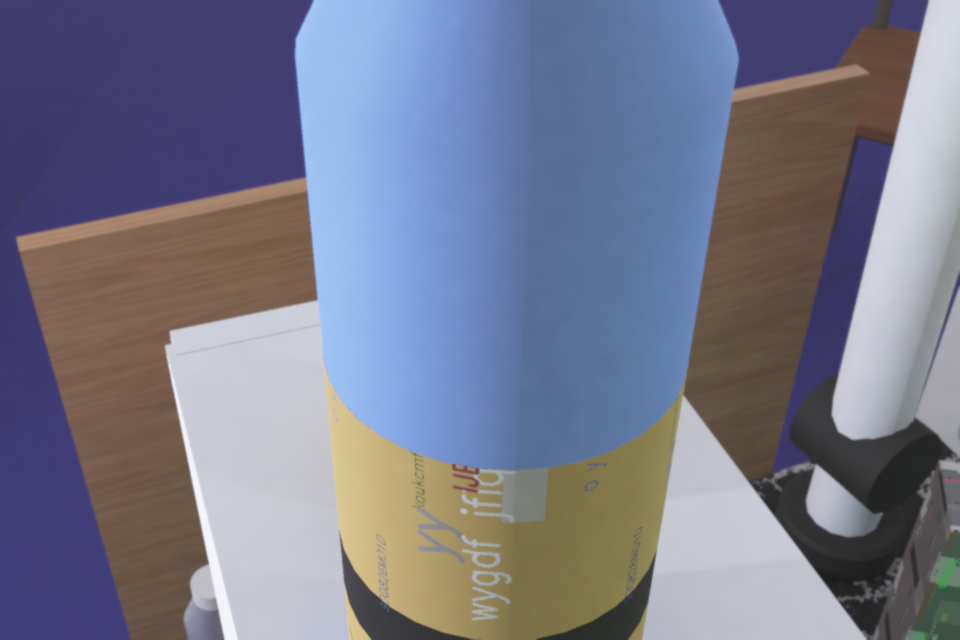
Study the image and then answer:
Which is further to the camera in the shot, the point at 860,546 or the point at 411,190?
the point at 860,546

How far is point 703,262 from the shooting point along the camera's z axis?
246 millimetres

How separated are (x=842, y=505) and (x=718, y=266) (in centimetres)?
31.1

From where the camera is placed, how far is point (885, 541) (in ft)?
3.08

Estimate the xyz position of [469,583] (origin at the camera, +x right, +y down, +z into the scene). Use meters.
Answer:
(-0.002, 0.062, 0.269)

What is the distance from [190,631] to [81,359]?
9.65 inches

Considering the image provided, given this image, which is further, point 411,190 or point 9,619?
point 9,619

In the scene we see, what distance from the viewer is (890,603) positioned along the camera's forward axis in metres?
0.69

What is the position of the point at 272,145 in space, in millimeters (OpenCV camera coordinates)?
(-493, -414, 2732)

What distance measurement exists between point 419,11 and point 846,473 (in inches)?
30.22

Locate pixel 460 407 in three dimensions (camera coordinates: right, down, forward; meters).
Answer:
(-0.004, 0.018, 0.235)

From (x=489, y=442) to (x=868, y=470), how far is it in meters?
0.70

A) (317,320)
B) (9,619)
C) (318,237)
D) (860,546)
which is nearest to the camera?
(318,237)

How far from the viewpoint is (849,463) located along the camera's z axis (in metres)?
0.88

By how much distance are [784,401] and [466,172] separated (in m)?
1.20

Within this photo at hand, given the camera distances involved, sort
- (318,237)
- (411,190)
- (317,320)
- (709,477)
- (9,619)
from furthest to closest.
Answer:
1. (9,619)
2. (317,320)
3. (709,477)
4. (318,237)
5. (411,190)

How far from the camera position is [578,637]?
0.947 feet

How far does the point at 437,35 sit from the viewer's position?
0.20m

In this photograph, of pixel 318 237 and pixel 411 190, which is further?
pixel 318 237

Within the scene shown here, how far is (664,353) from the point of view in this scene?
24.3 centimetres

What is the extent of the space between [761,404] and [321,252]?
1.14m

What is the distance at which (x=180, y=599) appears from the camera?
112.1 cm

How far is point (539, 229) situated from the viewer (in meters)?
0.21
